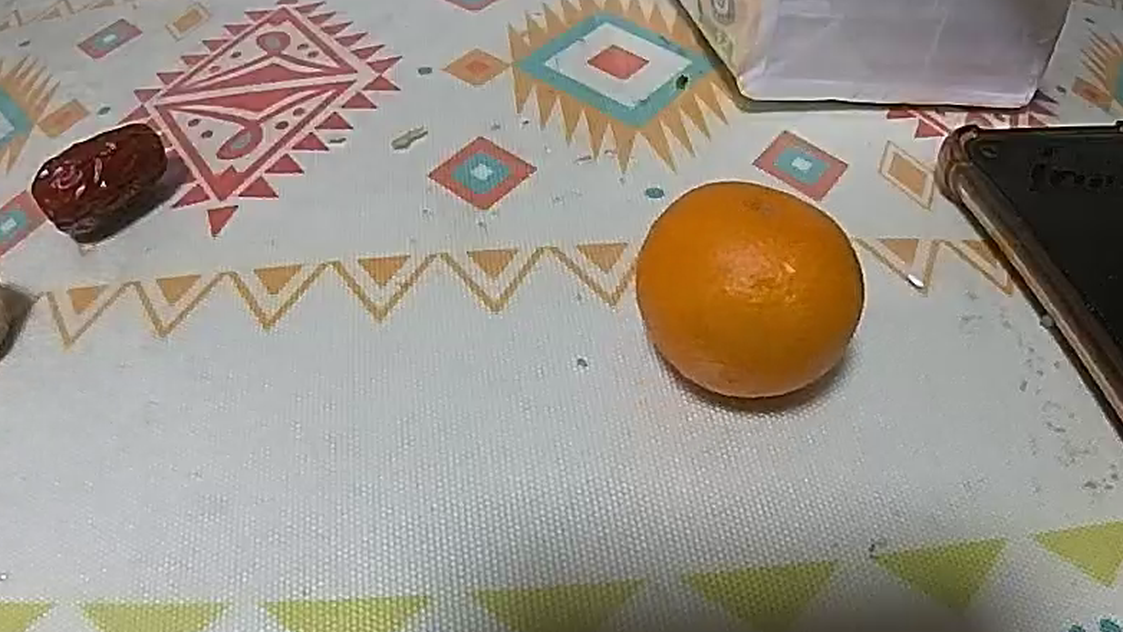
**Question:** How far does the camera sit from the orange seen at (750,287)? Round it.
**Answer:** 12 cm.

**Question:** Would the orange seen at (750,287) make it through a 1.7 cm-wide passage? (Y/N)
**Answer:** N.

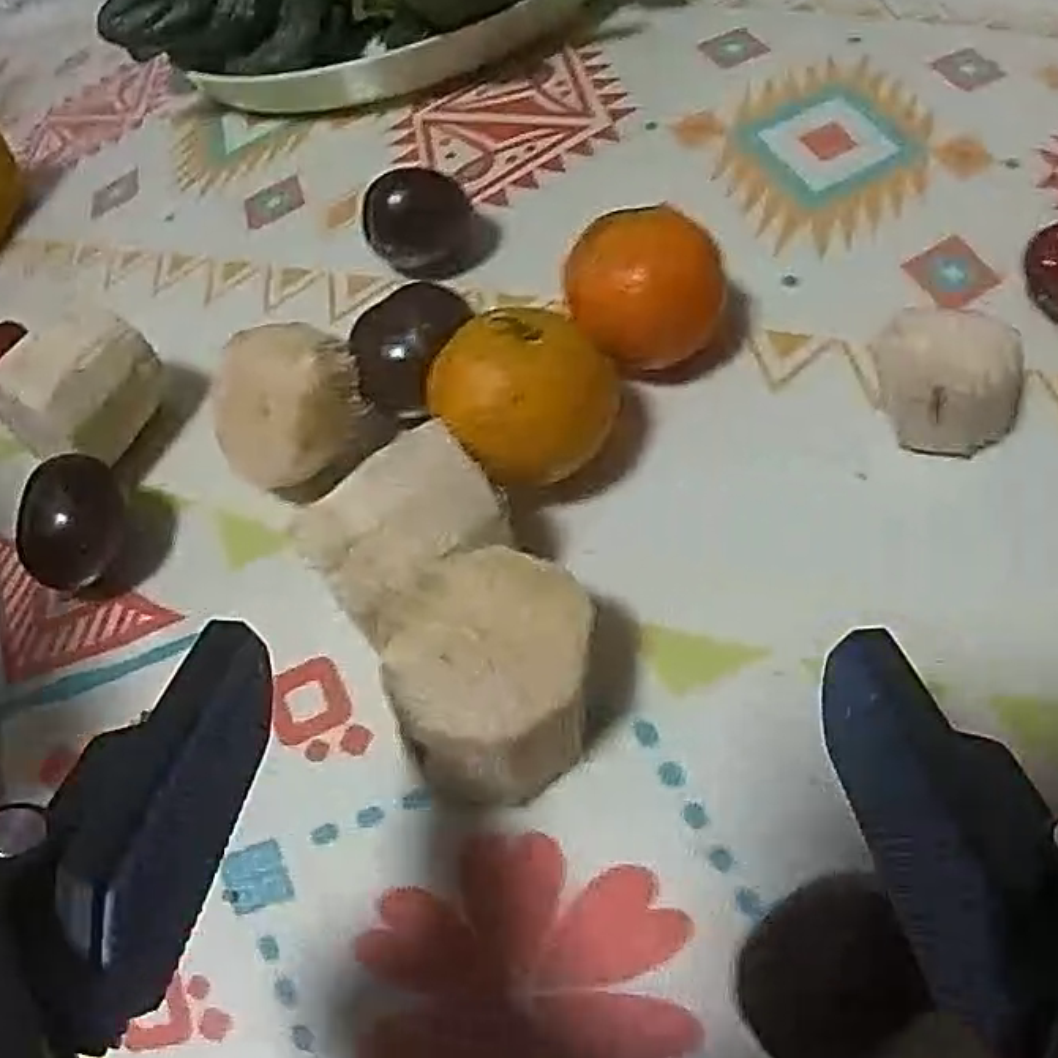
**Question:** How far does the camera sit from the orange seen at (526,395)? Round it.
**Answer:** 16 cm.

